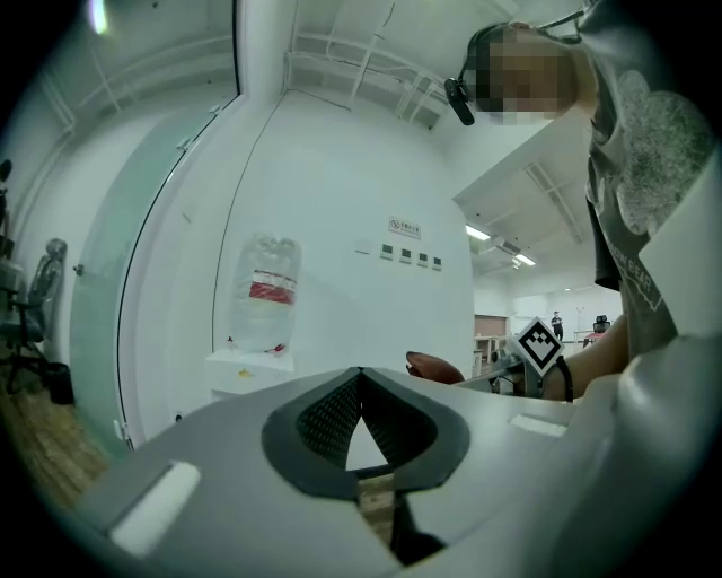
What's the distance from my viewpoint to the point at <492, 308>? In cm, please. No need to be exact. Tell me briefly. It's roughly 431 centimetres from the lens.
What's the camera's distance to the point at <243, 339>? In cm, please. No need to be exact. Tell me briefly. Approximately 51 centimetres.
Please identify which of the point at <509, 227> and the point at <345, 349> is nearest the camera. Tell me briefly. The point at <345, 349> is closer.
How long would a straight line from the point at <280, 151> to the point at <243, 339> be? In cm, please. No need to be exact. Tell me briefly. That's roughly 117 centimetres.
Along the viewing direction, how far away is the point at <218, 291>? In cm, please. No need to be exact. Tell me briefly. I'd estimate 69 centimetres.
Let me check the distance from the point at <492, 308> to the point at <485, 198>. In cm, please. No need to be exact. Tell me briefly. Close to 332 centimetres.
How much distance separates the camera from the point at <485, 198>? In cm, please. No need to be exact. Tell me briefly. 253 centimetres or so.
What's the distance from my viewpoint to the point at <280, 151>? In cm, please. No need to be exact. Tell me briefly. The depth is 91 centimetres.
